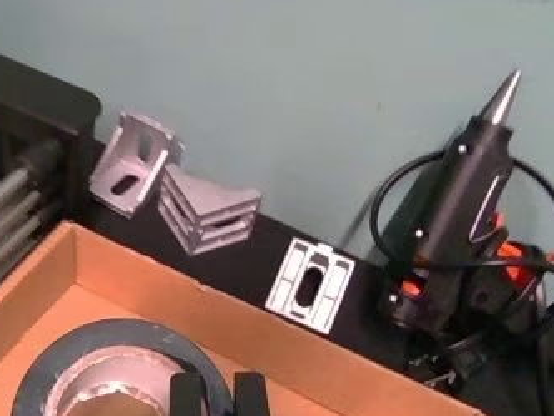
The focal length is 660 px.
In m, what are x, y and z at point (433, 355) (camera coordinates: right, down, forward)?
(0.073, 0.070, 0.324)

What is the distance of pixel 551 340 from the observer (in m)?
0.318

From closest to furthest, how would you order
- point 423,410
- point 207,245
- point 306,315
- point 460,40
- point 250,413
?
point 250,413, point 423,410, point 460,40, point 306,315, point 207,245

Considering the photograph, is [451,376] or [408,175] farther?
[408,175]

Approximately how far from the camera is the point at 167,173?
1.160 ft

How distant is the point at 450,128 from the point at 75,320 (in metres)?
0.203

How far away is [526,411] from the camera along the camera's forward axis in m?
0.332

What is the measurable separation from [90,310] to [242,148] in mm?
131

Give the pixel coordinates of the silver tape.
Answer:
(98, 408)

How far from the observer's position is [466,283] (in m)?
0.305

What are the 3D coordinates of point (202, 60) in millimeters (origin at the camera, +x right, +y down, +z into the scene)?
(-42, -82, 359)

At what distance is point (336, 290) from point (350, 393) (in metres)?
0.060

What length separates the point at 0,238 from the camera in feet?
0.872

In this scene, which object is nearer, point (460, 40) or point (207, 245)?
point (460, 40)

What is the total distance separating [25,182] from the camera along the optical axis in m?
0.260

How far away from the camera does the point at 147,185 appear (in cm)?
36.5

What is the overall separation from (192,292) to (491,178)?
141 millimetres

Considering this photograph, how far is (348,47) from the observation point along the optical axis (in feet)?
1.066
